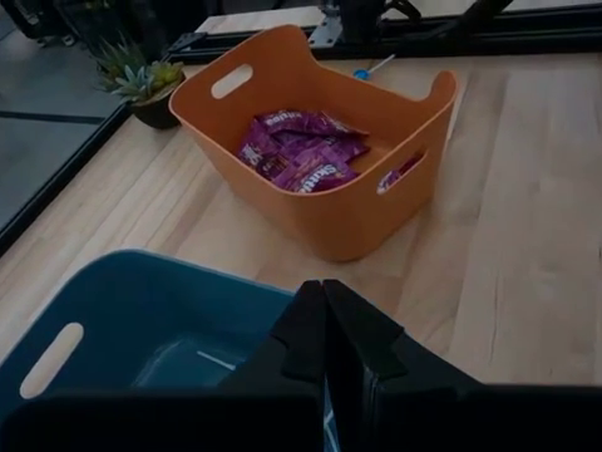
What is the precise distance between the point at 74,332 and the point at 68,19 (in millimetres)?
3109

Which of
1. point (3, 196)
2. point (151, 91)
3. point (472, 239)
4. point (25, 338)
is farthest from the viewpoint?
point (3, 196)

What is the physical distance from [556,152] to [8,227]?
2.243 feet

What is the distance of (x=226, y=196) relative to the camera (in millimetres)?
495

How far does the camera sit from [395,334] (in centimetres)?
7.5

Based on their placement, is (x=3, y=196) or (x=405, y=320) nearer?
(x=405, y=320)

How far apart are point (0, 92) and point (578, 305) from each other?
4.11m

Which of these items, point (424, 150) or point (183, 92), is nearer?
point (424, 150)

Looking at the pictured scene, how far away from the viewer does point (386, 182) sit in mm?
394

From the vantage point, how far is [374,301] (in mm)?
361

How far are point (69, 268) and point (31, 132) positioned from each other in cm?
269.8

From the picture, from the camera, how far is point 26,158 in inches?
94.88

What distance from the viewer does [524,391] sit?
0.04 metres

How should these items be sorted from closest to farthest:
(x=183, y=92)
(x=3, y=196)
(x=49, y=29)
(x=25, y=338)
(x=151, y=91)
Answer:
(x=25, y=338) < (x=183, y=92) < (x=151, y=91) < (x=3, y=196) < (x=49, y=29)

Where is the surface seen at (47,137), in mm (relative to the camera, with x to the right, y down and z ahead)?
(-1634, -569, 2509)

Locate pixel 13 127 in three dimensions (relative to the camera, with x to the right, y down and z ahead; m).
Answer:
(-2.027, -0.694, 2.728)

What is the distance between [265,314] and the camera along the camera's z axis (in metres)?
0.28

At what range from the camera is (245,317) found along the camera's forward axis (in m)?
0.30

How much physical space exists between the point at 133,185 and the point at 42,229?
144mm

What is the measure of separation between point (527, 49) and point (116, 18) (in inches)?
104.19

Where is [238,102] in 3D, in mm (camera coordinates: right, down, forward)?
(-76, -150, 491)

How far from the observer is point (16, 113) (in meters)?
2.87
